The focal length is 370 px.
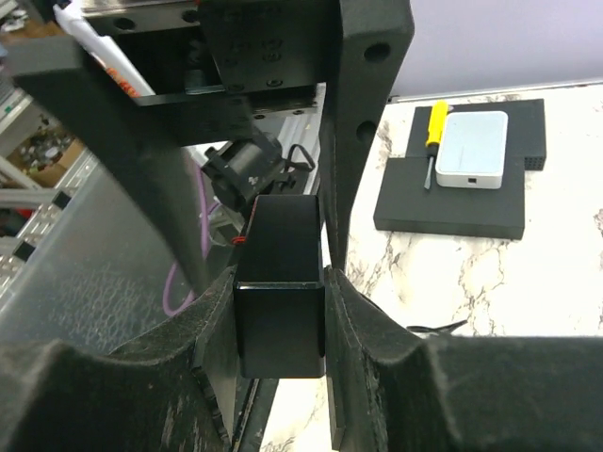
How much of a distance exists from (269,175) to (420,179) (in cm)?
18.2

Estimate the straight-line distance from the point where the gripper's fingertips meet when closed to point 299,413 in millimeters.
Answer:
269

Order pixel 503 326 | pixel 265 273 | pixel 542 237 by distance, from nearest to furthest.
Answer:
pixel 265 273
pixel 503 326
pixel 542 237

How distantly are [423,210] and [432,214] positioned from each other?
0.012m

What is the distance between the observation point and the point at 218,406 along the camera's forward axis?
80 mm

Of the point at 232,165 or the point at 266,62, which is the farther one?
the point at 232,165

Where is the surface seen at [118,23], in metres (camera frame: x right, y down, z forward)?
(-0.055, -0.061, 0.109)

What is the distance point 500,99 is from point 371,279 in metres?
0.331

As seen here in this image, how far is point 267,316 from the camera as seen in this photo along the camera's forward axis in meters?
0.123

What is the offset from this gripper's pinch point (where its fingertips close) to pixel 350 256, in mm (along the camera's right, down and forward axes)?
(62, 14, 299)

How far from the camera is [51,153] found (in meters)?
1.943

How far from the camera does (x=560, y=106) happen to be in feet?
1.566

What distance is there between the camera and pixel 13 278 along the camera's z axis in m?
0.636

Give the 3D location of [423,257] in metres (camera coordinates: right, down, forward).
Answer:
(0.134, 0.033, 0.416)

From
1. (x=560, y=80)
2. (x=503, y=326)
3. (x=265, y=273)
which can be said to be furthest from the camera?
(x=560, y=80)

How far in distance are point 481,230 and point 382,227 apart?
109 mm

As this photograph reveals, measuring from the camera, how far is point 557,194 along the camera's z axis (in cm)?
40.8

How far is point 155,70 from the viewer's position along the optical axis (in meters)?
0.142

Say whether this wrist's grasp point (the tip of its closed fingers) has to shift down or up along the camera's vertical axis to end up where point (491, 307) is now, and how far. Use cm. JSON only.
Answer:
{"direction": "down", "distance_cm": 5.8}

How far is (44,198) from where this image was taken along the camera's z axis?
0.719 metres

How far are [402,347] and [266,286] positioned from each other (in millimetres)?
57

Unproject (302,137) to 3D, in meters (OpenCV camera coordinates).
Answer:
(-0.002, -0.149, 0.607)

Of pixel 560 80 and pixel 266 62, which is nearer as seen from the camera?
pixel 266 62

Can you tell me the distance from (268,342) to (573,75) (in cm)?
62.4

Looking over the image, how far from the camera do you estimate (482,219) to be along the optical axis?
15.44 inches

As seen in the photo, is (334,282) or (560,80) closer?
(334,282)

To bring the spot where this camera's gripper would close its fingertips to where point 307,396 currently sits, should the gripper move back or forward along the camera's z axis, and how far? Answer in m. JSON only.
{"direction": "forward", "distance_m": 0.221}
